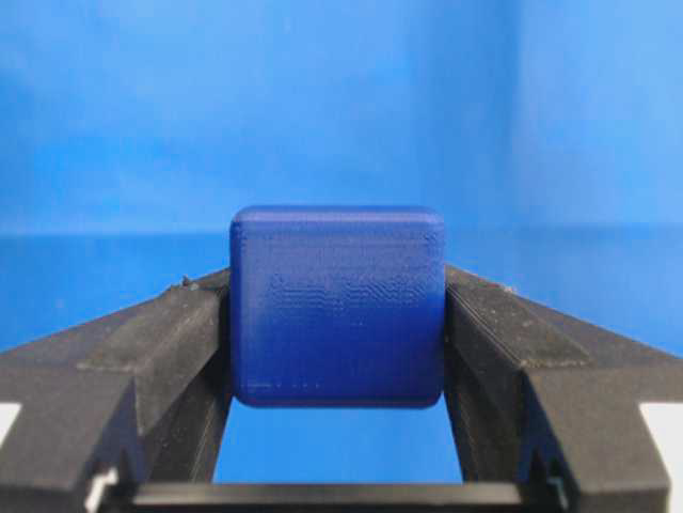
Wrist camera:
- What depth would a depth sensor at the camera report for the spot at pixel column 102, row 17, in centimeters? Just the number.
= 41.6
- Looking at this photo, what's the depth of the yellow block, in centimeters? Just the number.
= Yellow block not found.
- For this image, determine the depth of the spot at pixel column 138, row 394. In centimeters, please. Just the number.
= 10.0
